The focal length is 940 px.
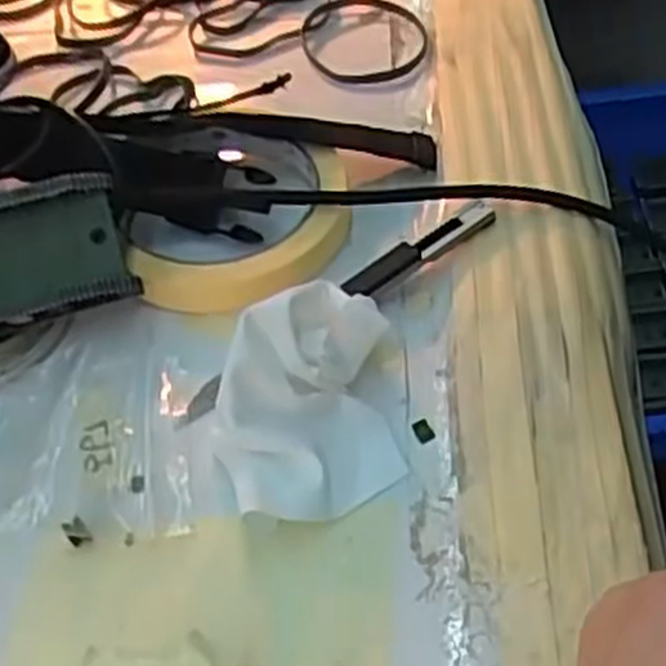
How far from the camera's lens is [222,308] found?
37.0 centimetres

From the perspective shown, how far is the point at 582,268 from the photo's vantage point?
0.355 meters

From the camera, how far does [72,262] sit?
35.8 cm

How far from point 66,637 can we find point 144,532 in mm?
37

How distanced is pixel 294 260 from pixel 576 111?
0.568ft

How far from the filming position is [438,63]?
45.4 cm

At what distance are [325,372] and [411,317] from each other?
0.161 feet

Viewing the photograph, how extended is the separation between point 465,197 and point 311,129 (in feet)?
0.264

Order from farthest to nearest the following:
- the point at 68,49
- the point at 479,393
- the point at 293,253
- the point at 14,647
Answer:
the point at 68,49
the point at 293,253
the point at 479,393
the point at 14,647

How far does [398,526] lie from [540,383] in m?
0.072

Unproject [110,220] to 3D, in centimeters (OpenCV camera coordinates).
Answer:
(-7.5, -3.8, 35.8)

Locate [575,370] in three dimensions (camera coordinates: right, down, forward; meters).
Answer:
(0.085, 0.013, 0.323)

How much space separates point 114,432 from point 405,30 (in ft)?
0.874

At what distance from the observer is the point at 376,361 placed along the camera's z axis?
34.0 cm

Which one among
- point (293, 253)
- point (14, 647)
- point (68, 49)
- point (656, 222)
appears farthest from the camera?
point (656, 222)

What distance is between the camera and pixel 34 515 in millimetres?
296

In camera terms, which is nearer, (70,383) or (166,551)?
(166,551)

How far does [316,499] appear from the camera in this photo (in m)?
0.299

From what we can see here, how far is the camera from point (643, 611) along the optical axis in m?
0.150

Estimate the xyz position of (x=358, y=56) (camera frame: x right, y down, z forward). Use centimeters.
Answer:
(1.5, -13.3, 47.9)

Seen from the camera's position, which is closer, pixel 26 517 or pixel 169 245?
pixel 26 517

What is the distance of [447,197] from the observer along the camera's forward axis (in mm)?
377

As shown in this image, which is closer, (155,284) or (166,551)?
(166,551)
